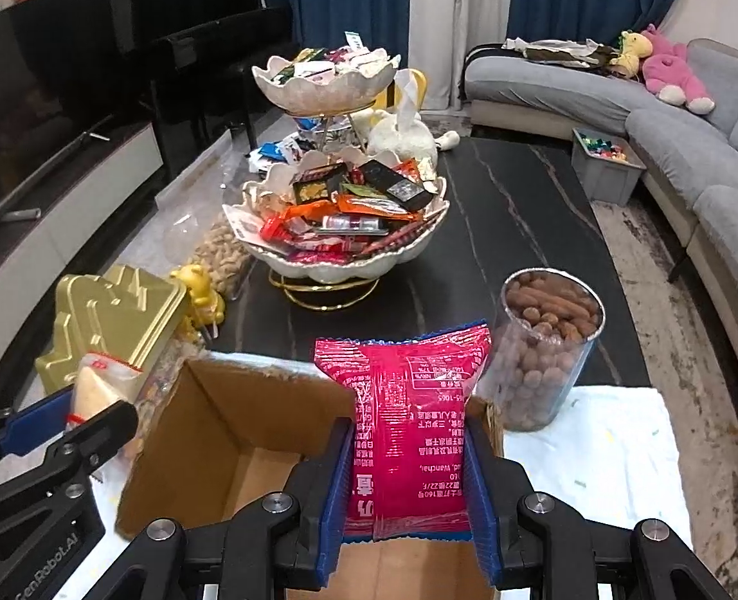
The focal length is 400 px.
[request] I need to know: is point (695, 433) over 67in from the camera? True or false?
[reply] false
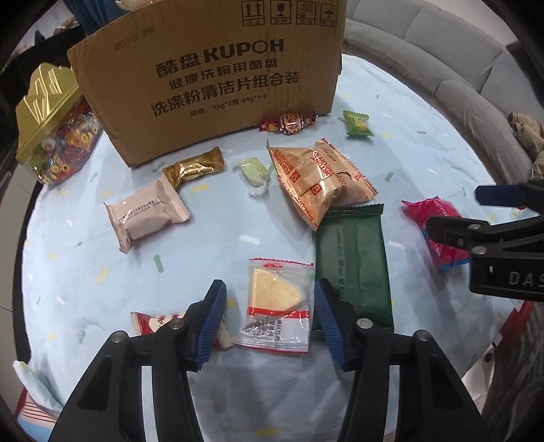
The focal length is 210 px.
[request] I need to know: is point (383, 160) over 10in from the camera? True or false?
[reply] false
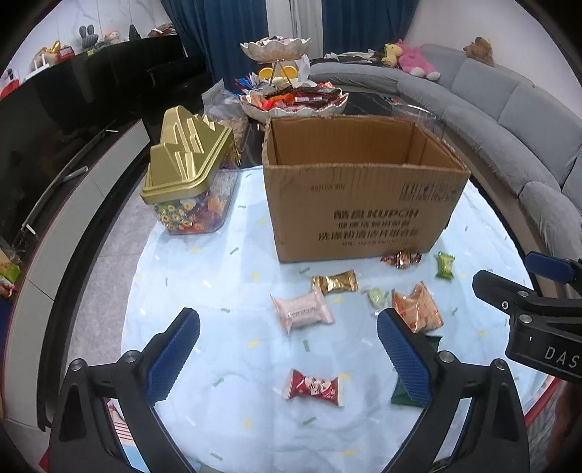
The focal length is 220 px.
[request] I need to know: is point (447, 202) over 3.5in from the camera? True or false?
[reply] true
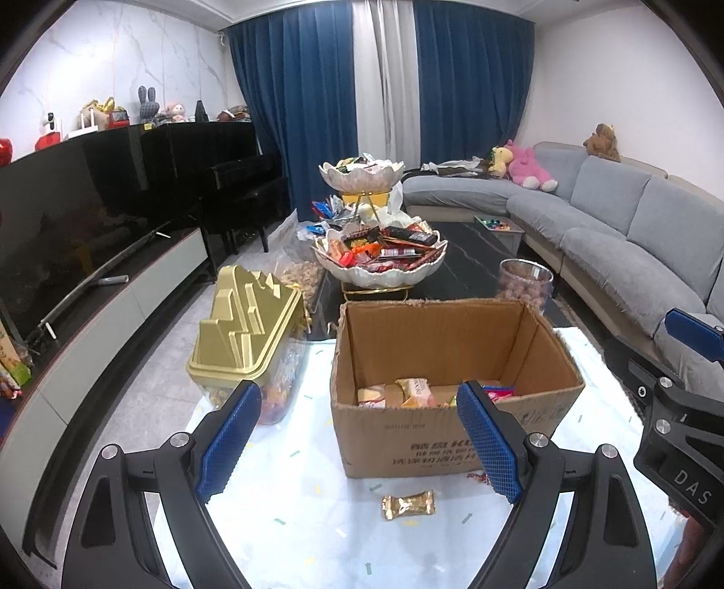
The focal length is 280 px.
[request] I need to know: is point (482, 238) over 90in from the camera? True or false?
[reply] false
